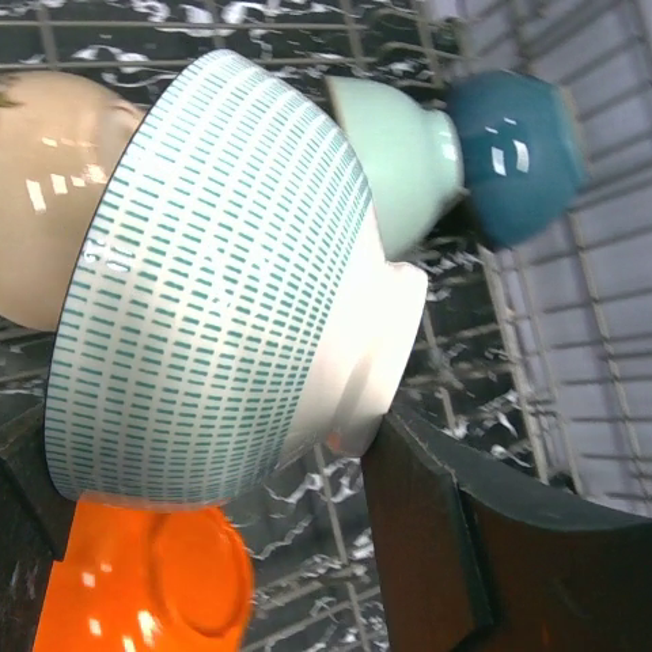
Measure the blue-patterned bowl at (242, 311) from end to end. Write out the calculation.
Physical size ≈ 8.9 cm
Endpoints: (172, 509), (314, 105)
Size in pixels = √((314 - 172)² + (509 - 105)²) = 428 px
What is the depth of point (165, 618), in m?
0.205
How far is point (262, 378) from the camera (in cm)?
11.0
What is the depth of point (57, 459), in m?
0.111
